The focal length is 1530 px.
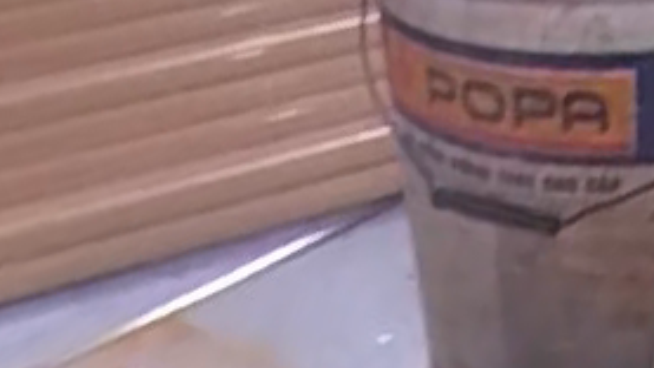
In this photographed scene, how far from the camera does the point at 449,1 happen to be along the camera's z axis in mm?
775

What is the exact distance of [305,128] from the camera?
1224 mm

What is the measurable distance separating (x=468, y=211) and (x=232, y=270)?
0.367m

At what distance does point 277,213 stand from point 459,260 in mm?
391

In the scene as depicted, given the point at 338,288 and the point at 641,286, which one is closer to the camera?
the point at 641,286

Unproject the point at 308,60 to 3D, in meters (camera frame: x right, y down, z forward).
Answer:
(-0.016, -0.103, 1.276)

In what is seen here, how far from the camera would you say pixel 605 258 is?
2.639ft

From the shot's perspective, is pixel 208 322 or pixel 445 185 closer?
pixel 445 185

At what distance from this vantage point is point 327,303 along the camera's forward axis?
111.4cm

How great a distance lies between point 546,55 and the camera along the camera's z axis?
0.765 metres

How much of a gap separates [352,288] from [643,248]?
1.093 ft

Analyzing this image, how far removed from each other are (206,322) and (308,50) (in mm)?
268

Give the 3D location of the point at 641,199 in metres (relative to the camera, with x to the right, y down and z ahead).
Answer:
(0.165, 0.008, 0.795)

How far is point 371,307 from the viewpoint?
1.096 meters

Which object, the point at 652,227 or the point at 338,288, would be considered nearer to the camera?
the point at 652,227

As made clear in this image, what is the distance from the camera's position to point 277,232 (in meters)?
1.202

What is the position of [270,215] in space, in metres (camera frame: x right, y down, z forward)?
(-0.045, 0.025, 1.223)

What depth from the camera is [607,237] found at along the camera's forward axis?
0.803 meters

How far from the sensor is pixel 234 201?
1253 mm

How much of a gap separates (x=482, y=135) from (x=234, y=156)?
18.61 inches

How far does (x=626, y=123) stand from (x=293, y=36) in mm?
533
